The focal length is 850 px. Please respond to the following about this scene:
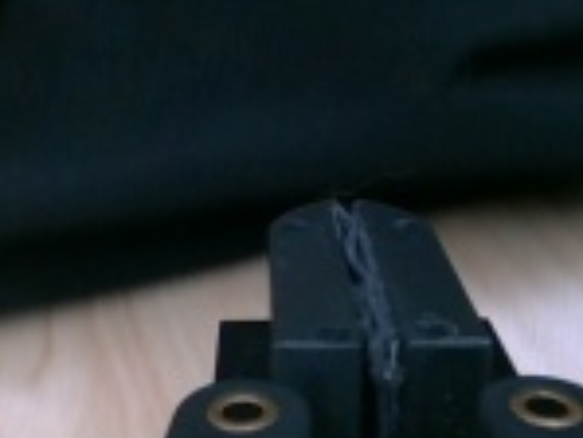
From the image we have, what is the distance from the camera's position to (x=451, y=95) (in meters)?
0.13

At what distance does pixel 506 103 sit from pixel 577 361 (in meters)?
0.04

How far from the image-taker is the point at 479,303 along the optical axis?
14.2 cm

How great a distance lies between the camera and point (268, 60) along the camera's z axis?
0.446 feet

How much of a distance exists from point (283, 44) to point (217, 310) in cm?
4.5

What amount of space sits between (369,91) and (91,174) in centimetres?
4.4

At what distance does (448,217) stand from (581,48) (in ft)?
0.12

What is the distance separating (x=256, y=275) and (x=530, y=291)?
0.05 meters

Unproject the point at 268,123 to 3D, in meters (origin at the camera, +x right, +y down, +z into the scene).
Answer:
(-0.004, -0.015, 0.129)

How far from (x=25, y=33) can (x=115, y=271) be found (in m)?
0.04

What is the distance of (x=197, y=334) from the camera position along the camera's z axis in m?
0.14

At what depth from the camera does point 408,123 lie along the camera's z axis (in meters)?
0.13

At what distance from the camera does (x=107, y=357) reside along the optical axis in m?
0.14

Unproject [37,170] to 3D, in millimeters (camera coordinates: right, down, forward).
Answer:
(-39, -7, 129)

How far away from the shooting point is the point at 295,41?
0.14 meters

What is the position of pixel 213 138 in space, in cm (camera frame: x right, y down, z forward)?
(-1.2, -1.2, 12.9)

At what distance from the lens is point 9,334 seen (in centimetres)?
14.1

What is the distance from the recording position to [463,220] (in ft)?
0.49
